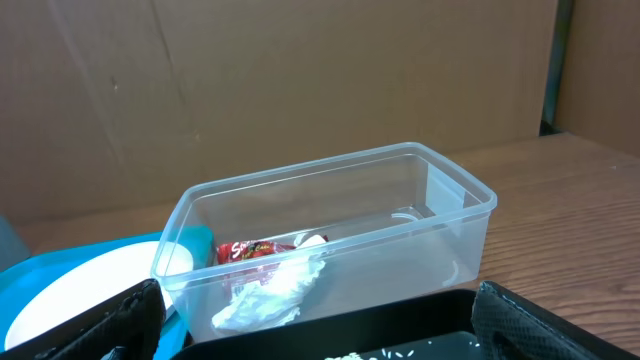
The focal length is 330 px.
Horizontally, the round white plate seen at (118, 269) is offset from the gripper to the left.
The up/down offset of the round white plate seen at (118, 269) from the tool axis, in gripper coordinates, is 21.2 cm down.
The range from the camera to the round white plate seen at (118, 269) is 42.1 cm.
